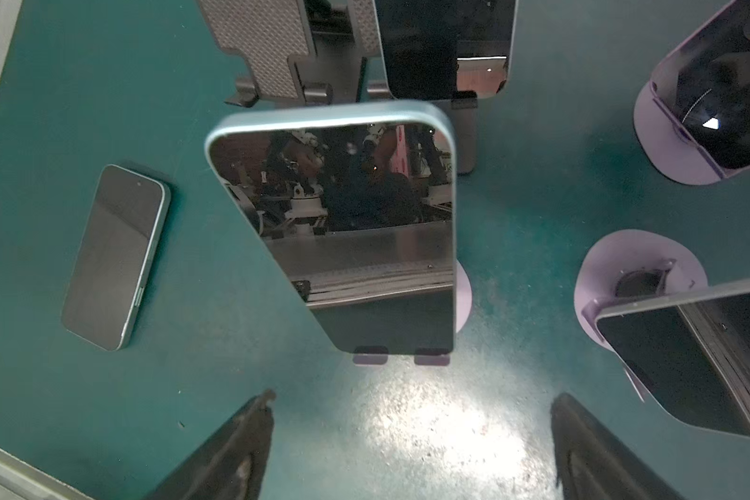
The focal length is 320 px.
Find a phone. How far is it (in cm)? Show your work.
Pixel: (129, 209)
Opposite edges: (91, 342), (139, 174)
Size in pixels = sqrt((139 - 91)**2 + (342 - 174)**2) = 175 px
Physical size ~ 14.7 cm
Distance from the camera = focal length * physical size / size in pixels = 320 * 14.7 / 175 = 26.9 cm
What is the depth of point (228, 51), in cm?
20.0
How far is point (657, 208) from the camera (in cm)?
22.6
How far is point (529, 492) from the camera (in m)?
0.228
